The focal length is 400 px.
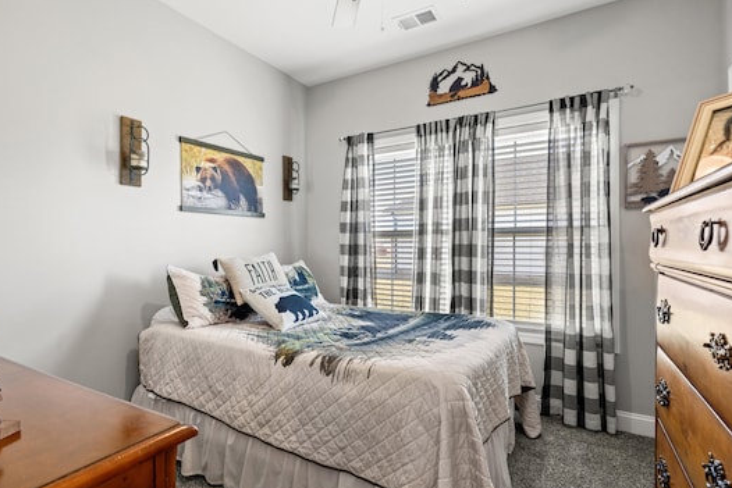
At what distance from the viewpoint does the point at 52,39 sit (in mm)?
2183

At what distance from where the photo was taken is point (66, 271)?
2.22 m

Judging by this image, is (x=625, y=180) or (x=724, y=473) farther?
(x=625, y=180)

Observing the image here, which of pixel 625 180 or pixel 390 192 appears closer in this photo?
pixel 625 180

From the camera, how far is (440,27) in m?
3.04

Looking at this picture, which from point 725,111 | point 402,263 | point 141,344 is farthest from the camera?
point 402,263

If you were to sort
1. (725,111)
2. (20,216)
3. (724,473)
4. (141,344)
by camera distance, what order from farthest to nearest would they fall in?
(141,344)
(20,216)
(725,111)
(724,473)

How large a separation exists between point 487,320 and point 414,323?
465 mm

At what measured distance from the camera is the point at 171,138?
111 inches

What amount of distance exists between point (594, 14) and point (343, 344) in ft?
9.36

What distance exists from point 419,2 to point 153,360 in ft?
9.49

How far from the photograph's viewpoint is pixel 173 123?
282 cm

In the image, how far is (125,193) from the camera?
253cm

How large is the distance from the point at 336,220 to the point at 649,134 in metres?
2.55

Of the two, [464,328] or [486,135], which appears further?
[486,135]

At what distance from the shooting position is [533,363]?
3006mm

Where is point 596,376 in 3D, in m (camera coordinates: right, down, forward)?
(1.55, 0.89, 2.68)

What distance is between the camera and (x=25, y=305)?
2055mm

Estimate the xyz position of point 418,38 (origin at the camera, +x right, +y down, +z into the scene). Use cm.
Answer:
(42, -165, 320)

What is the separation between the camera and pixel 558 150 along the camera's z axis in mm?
2874

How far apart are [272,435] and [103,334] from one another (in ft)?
4.43

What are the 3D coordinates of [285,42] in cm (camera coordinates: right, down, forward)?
(-66, -167, 329)

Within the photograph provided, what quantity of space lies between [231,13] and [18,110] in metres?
1.53
